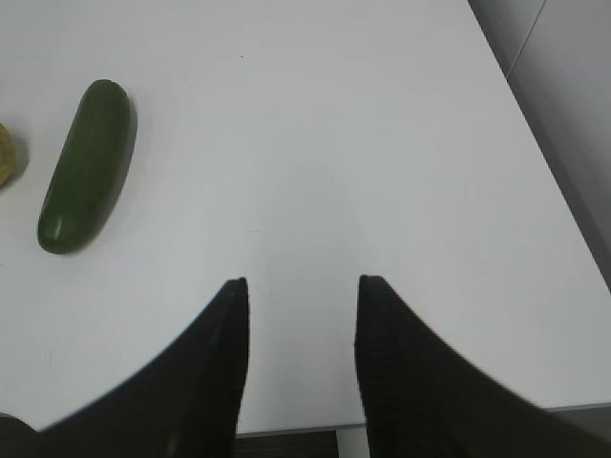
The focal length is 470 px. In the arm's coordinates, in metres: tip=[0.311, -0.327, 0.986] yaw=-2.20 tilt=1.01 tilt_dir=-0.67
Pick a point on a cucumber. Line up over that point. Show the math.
Cucumber: pixel (87, 165)
Going straight down, the gripper lands at: (277, 435)
Gap right in the image ~ -0.155 m
Gap up in the image ~ 0.195 m
Image right, in the arm's axes = (cos(yaw), sin(yaw)) = (cos(-2.20), sin(-2.20)) = (-0.589, -0.808)
Image up, in the arm's axes = (-sin(yaw), cos(yaw)) = (0.808, -0.589)
Move = gap right * image right + gap up * image up = -0.155 * (-0.589, -0.808) + 0.195 * (0.808, -0.589) = (0.249, 0.010) m
Goal = tip + move = (0.311, -0.327) + (0.249, 0.010) = (0.560, -0.317) m
Length of the move = sqrt(0.249**2 + 0.010**2) = 0.249 m
Lined up already (within 0.02 m)? 0.249 >= 0.02, so no
